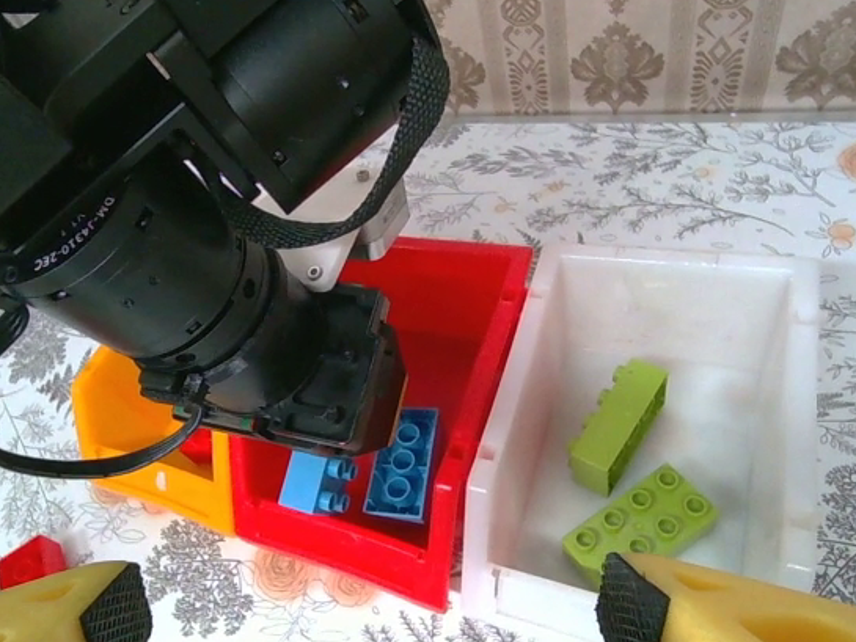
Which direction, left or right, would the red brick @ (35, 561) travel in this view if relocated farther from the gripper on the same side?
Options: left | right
left
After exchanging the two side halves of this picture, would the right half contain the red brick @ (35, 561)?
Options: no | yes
yes
